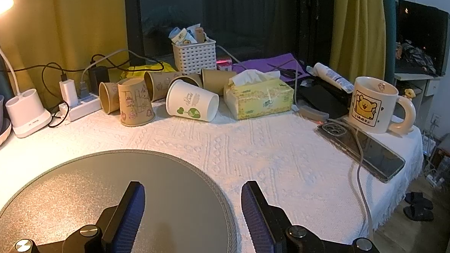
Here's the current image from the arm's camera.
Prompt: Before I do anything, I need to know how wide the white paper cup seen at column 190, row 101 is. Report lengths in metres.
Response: Roughly 0.060 metres

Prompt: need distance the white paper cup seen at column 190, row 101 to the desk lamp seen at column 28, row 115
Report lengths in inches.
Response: Roughly 15.4 inches

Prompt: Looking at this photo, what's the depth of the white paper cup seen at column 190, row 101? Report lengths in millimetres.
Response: Roughly 419 millimetres

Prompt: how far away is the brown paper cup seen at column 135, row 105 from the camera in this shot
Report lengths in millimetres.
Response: Roughly 433 millimetres

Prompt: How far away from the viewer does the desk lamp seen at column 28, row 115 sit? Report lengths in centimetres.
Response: Roughly 45.9 centimetres

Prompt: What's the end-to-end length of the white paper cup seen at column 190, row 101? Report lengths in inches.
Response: Roughly 3.8 inches

